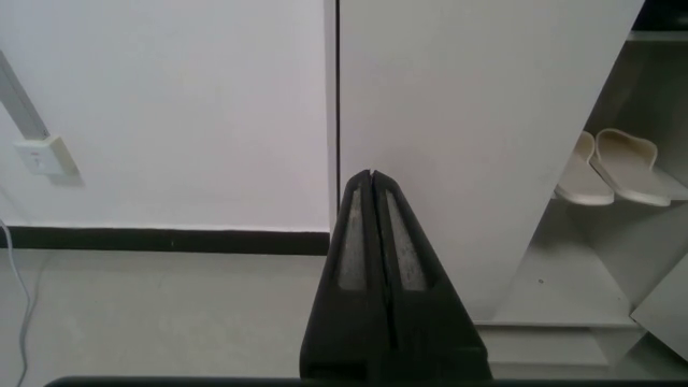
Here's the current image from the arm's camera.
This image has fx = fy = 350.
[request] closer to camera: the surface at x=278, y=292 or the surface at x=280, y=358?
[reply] The surface at x=280, y=358, it seems.
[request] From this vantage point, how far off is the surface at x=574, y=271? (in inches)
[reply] About 24.7 inches.
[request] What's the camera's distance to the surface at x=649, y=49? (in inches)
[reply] The depth is 21.3 inches.
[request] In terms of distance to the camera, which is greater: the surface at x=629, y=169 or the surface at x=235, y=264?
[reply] The surface at x=235, y=264 is the farther one.
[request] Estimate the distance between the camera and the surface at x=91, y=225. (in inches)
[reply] I'd estimate 31.1 inches.
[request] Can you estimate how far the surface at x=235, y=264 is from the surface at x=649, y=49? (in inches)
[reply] roughly 33.7 inches
